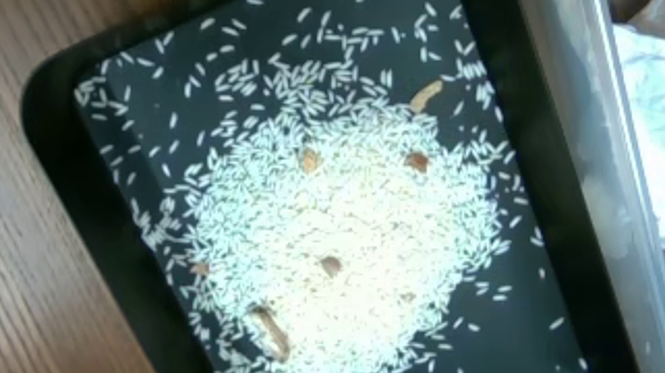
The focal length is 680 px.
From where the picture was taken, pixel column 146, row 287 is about 31.1 centimetres away.
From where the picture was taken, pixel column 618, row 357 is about 33.3 centimetres away.
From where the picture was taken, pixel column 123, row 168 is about 29.4 centimetres away.
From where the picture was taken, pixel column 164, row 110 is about 28.7 centimetres away.
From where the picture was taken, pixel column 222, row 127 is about 29.0 centimetres away.
